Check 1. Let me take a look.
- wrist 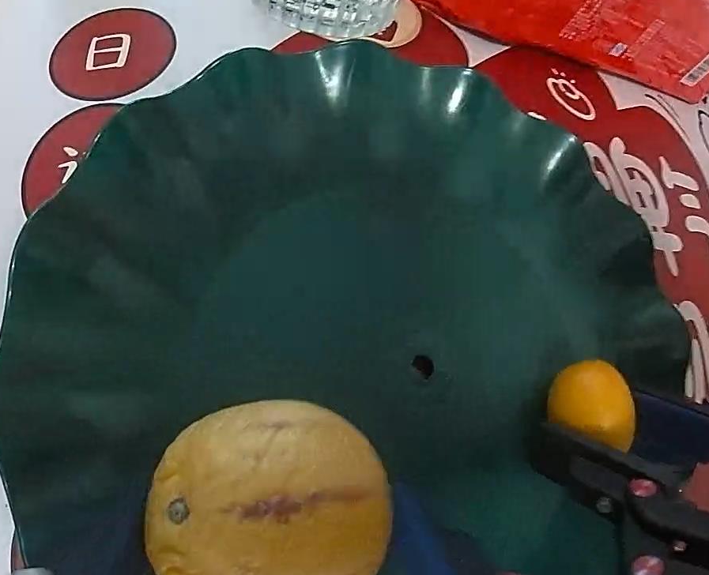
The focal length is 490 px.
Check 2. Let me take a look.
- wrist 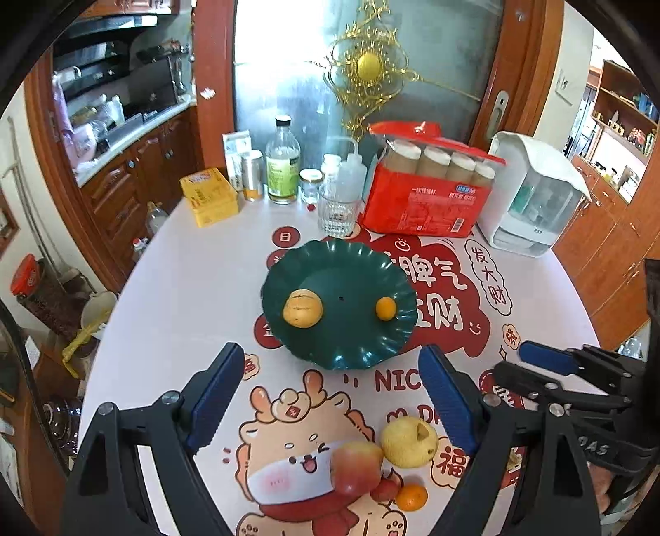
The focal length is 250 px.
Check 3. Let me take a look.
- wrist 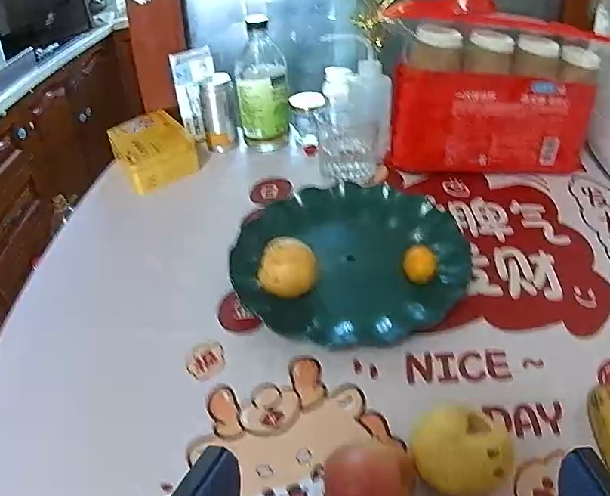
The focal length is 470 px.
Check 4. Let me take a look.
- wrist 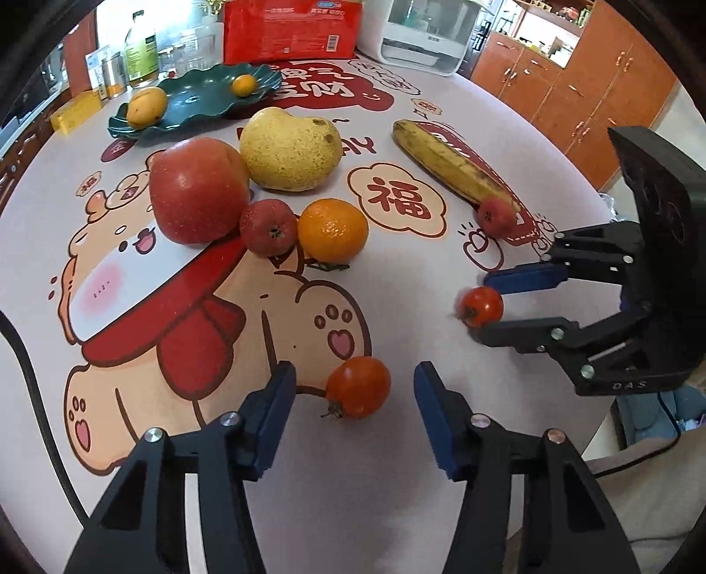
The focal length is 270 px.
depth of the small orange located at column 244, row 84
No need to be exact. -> ~23 cm
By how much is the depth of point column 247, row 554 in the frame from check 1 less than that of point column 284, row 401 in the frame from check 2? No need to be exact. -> 22 cm
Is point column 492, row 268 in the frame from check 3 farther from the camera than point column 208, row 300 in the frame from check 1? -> Yes
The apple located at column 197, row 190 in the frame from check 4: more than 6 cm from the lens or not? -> Yes
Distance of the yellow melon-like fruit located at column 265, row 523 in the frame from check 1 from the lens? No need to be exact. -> ~7 cm
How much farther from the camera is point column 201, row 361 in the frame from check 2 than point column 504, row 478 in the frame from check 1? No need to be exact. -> 17 cm
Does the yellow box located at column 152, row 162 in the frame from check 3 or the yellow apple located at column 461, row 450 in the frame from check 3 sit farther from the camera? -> The yellow box
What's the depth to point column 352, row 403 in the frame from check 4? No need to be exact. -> ~11 cm
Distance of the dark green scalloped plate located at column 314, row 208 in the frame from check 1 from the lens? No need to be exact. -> ~16 cm
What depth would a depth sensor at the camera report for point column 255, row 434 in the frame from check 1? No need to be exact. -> ~8 cm
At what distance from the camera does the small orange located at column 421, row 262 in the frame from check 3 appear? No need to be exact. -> ~43 cm
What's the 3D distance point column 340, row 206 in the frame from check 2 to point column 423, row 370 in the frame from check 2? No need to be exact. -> ~40 cm
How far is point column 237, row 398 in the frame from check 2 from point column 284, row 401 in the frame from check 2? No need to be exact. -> ~6 cm
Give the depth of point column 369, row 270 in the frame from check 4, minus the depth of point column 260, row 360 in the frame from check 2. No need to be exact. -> -16 cm
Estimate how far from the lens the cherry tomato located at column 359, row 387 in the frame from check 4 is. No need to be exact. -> ~11 cm
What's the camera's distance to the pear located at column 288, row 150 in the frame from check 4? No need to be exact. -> ~14 cm
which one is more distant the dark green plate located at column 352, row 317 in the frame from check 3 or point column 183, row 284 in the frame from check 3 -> Point column 183, row 284 in the frame from check 3
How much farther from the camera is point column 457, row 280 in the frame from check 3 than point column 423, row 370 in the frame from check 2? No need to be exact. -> 31 cm
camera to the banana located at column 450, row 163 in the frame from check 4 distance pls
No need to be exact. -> ~20 cm
